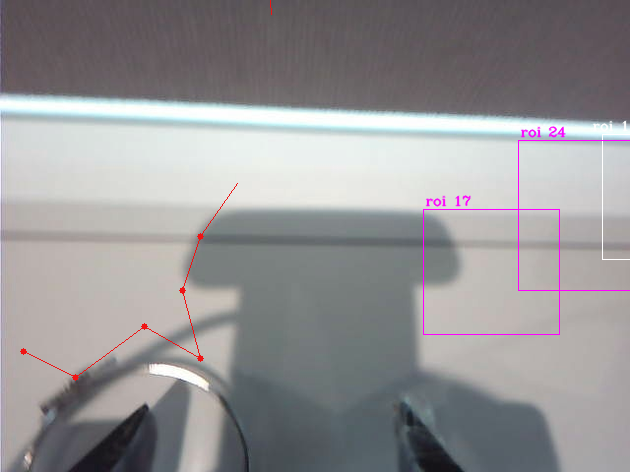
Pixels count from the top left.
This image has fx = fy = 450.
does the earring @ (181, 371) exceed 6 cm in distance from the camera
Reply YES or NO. YES.
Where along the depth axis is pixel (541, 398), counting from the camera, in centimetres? 14.4 cm.
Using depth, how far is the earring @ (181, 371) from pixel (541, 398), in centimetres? 11.4 cm.
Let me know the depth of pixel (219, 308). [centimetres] 14.5 cm.
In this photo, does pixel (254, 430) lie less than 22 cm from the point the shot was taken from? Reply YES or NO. YES.
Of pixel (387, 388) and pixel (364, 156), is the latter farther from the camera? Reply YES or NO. YES.
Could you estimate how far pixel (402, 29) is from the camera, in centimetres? 10.6 cm.
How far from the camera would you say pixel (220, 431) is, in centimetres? 13.0 cm.
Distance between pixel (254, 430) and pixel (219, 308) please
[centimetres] 3.9 cm.
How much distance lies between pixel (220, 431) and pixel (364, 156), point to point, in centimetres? 11.0 cm.
